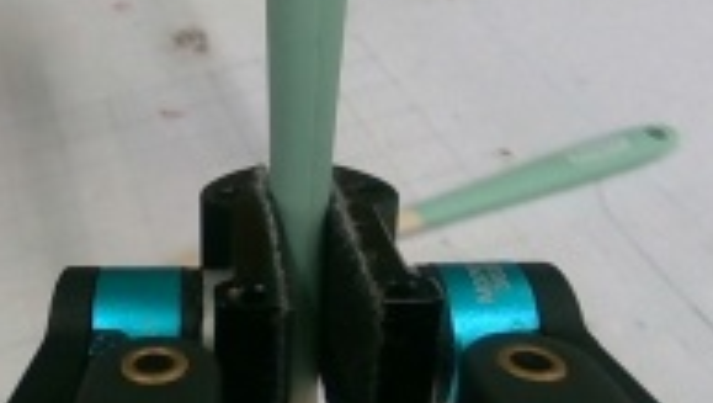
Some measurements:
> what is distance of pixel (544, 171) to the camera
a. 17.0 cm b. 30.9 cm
b
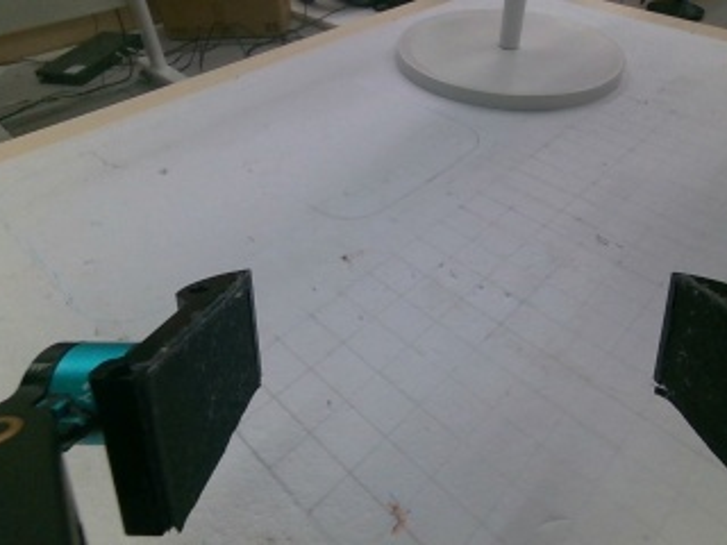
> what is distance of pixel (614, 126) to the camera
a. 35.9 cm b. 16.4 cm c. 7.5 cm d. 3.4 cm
a
